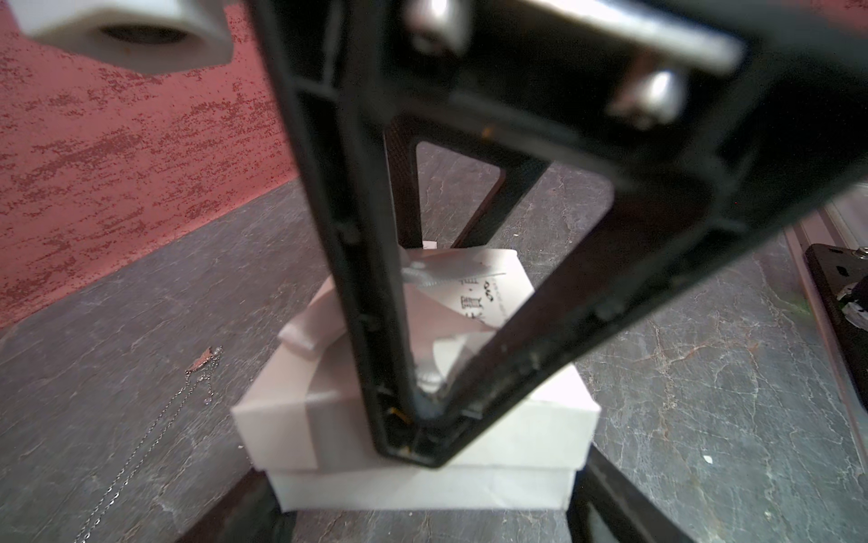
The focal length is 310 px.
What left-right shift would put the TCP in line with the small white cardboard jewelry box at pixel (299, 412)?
2.7 cm to the left, more or less.

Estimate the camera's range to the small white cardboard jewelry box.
6.2 cm, roughly.

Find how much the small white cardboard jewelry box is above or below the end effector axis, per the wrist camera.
Just 3.6 cm up.

